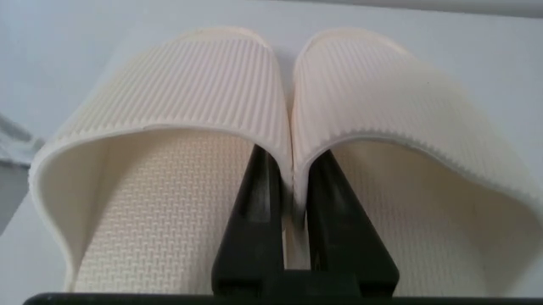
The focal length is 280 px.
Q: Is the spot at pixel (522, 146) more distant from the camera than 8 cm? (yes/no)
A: Yes.
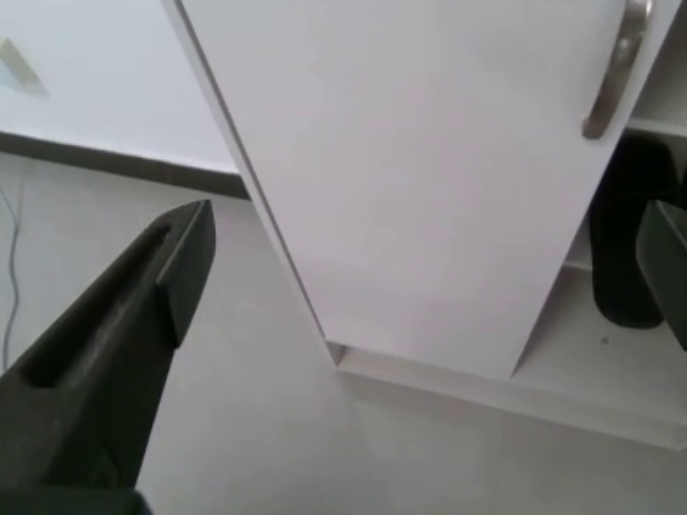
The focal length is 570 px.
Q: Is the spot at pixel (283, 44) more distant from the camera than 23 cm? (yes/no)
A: Yes.
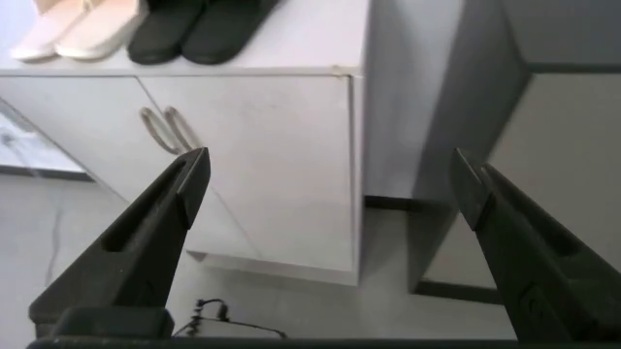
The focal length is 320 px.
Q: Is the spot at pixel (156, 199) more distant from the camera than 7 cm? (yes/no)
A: Yes.
